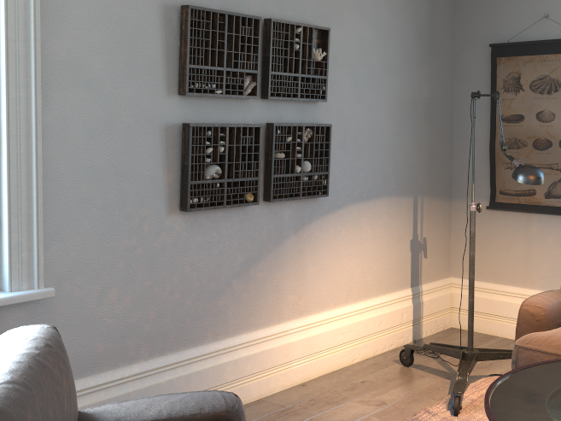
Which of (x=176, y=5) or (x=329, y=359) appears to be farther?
(x=329, y=359)

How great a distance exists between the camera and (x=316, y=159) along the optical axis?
419 cm

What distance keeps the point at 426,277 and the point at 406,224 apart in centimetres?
47

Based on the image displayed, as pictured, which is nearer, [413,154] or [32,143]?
[32,143]

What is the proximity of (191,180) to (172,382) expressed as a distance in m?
0.95

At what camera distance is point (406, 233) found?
5006 millimetres

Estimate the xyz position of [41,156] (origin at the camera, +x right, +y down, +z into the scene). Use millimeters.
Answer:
(-939, -214, 3061)

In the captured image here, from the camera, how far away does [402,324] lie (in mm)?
4982

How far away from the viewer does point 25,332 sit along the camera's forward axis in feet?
7.84

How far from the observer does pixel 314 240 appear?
14.2 ft

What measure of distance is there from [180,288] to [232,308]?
1.20ft

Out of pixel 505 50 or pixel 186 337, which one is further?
pixel 505 50

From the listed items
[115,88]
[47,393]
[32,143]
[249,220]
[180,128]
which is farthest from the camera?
[249,220]

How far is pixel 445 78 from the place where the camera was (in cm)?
521

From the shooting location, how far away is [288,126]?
403 centimetres

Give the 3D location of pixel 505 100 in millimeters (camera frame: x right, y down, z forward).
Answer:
(1518, -741, 4979)

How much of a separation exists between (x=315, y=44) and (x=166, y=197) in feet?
4.21

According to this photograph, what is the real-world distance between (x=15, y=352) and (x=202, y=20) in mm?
1895

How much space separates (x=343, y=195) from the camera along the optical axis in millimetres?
4499

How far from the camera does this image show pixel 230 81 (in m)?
3.71

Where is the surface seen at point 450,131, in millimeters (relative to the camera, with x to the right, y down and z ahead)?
(1212, -559, 5312)

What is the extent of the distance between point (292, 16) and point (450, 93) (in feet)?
5.50

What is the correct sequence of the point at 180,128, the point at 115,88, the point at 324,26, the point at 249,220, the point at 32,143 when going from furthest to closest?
the point at 324,26
the point at 249,220
the point at 180,128
the point at 115,88
the point at 32,143
